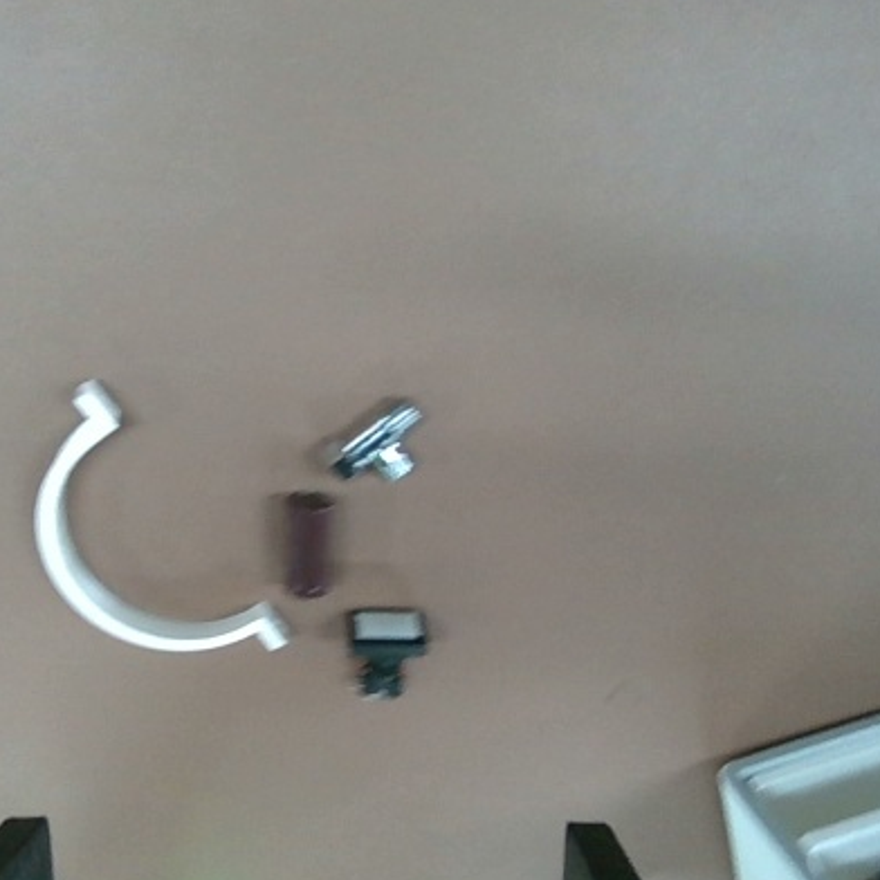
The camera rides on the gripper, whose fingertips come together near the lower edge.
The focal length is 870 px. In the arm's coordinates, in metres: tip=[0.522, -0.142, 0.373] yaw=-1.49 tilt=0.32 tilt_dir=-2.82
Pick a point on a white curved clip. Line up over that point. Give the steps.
White curved clip: pixel (93, 600)
Going straight down, the gripper lands at: (290, 399)
Gap right in the image ≈ -0.129 m
Gap up in the image ≈ -0.119 m
Image right, in the arm's axes = (cos(yaw), sin(yaw)) = (cos(-1.49), sin(-1.49)) = (0.081, -0.997)
Image up, in the arm's axes = (-sin(yaw), cos(yaw)) = (0.997, 0.081)
Move = gap right · image right + gap up · image up = -0.129 · (0.081, -0.997) + (-0.119) · (0.997, 0.081) = (-0.129, 0.119) m
Target = tip + move = (0.522, -0.142) + (-0.129, 0.119) = (0.393, -0.023) m
Length of the move = √((-0.129)² + 0.119²) = 0.176 m
Lined up already (within 0.02 m)? 0.176 ≥ 0.02, so no
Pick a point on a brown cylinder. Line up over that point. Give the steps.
Brown cylinder: pixel (306, 508)
Going straight down, the gripper lands at: (290, 399)
Gap right in the image ≈ 0.007 m
Gap up in the image ≈ -0.061 m
Image right, in the arm's axes = (cos(yaw), sin(yaw)) = (cos(-1.49), sin(-1.49)) = (0.081, -0.997)
Image up, in the arm's axes = (-sin(yaw), cos(yaw)) = (0.997, 0.081)
Move = gap right · image right + gap up · image up = 0.007 · (0.081, -0.997) + (-0.061) · (0.997, 0.081) = (-0.060, -0.012) m
Target = tip + move = (0.522, -0.142) + (-0.060, -0.012) = (0.462, -0.154) m
Length of the move = √((-0.060)² + (-0.012)²) = 0.061 m
Lined up already (within 0.02 m)? 0.061 ≥ 0.02, so no
